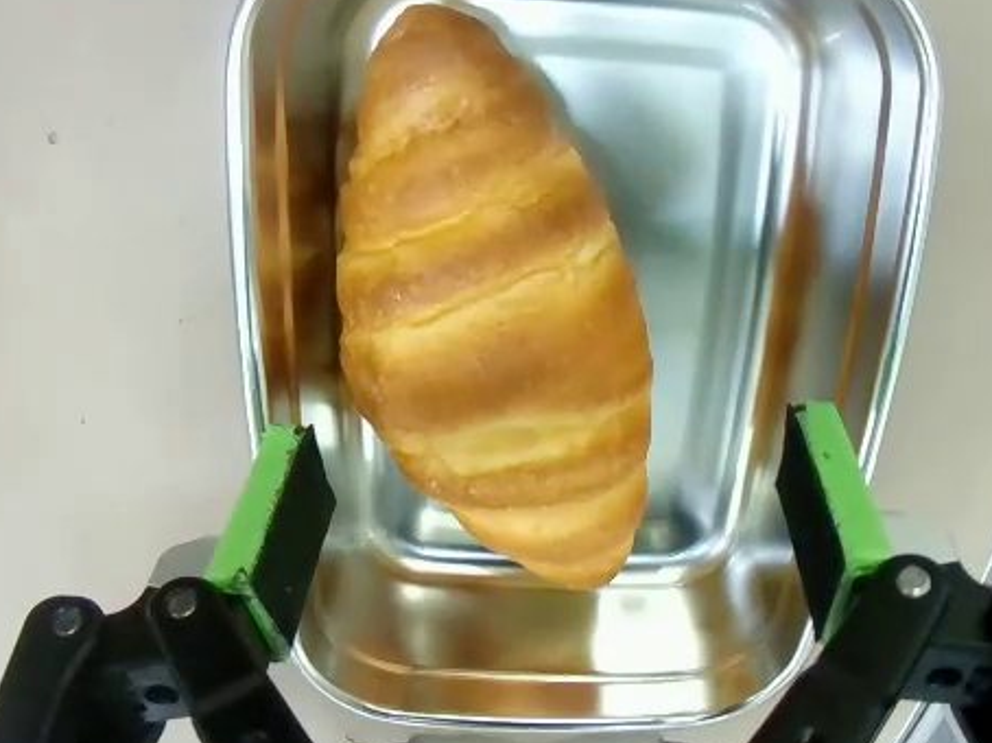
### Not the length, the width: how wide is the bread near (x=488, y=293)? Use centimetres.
Best guess: 6.4 cm.

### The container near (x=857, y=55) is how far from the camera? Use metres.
The depth is 0.148 m.

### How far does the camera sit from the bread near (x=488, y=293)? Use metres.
The bread near (x=488, y=293) sits about 0.153 m away.

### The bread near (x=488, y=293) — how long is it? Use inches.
Somewhere around 4.5 in.

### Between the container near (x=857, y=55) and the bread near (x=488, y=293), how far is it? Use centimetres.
I'd say 8.9 cm.

